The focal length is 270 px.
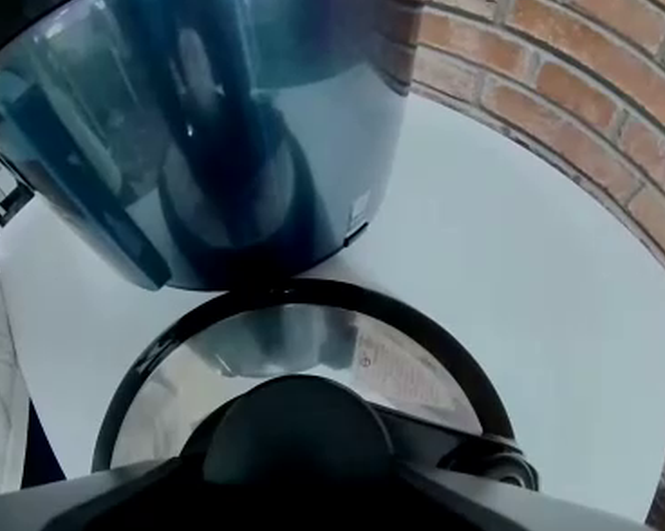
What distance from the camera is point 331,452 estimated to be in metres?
0.08

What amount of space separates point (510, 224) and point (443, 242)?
85 mm

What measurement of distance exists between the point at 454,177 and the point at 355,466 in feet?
0.96

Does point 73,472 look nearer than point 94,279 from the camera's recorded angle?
Yes

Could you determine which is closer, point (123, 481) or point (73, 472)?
point (123, 481)

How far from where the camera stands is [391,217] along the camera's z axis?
0.829 feet

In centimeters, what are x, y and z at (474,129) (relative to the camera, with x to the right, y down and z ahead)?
(19.4, -19.0, 36.0)

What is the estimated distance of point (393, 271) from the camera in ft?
0.72

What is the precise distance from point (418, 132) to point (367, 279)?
23.0 cm

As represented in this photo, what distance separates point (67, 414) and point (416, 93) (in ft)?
1.91

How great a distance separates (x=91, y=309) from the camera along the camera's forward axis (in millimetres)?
186

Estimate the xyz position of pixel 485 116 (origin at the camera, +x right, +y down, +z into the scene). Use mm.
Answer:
(218, -218, 370)

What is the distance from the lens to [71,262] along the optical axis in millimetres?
216

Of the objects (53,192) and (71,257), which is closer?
(53,192)

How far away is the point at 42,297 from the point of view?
191 millimetres

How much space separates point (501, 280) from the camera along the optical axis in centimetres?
22.3

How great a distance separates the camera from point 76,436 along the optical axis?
0.408 ft

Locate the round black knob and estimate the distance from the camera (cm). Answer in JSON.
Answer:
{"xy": [293, 457], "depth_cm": 7.8}
